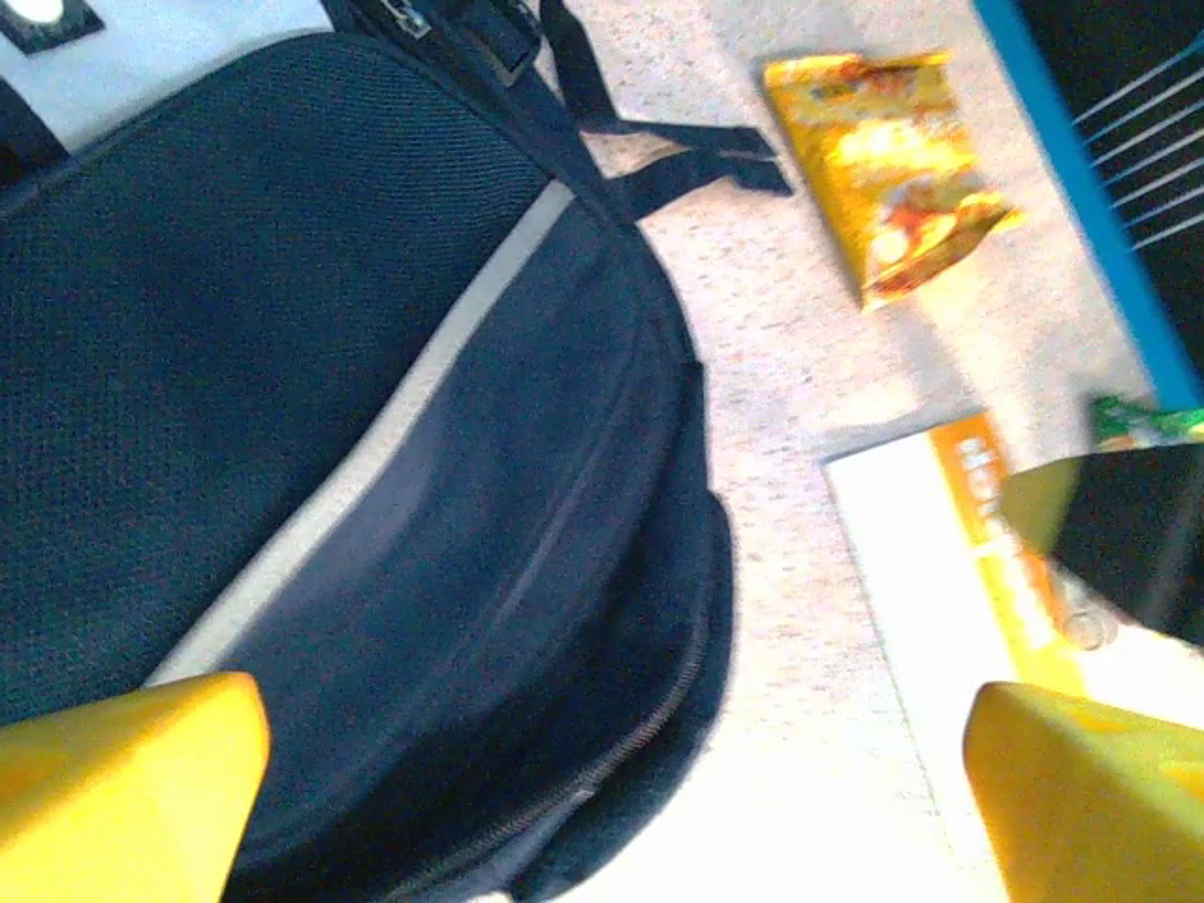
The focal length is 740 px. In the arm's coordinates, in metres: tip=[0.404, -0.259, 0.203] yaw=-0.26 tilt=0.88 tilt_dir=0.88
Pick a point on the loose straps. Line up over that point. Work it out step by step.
Loose straps: pixel (678, 160)
Going straight down, the gripper lands at: (408, 694)
Error right in the picture: about 0.120 m
Error up in the picture: about 0.249 m
Picture right, in the arm's axes = (cos(yaw), sin(yaw)) = (cos(-0.26), sin(-0.26)) = (0.966, -0.257)
Picture up, in the arm's axes = (-sin(yaw), cos(yaw)) = (0.257, 0.966)
Move = error right * picture right + error up * picture up = 0.120 * (0.966, -0.257) + 0.249 * (0.257, 0.966) = (0.180, 0.210) m
Goal = tip + move = (0.404, -0.259) + (0.180, 0.210) = (0.584, -0.049) m
Length of the move = sqrt(0.180^2 + 0.210^2) = 0.277 m
Lined up before the move (within 0.02 m)? 0.277 >= 0.02, so no
